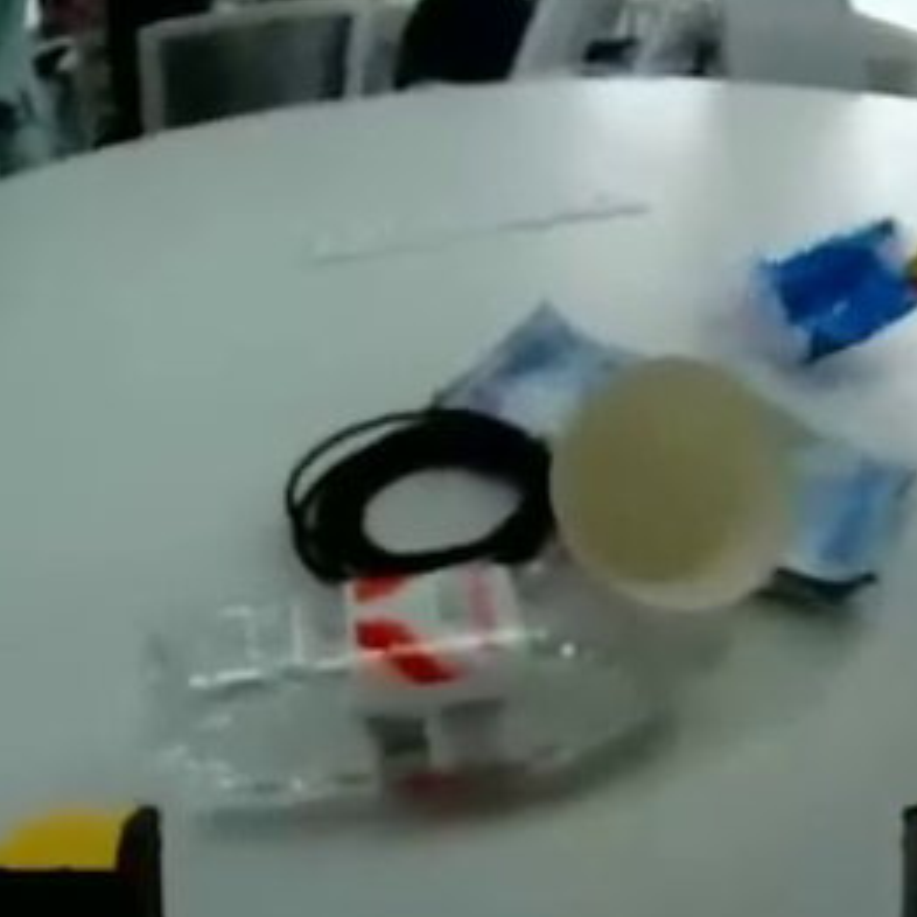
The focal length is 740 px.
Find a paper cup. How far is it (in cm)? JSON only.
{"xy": [673, 488], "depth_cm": 20.1}
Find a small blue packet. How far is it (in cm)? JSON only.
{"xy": [827, 295], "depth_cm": 40.7}
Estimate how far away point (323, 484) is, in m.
0.307
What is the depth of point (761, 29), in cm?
127.5
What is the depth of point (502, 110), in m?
0.895
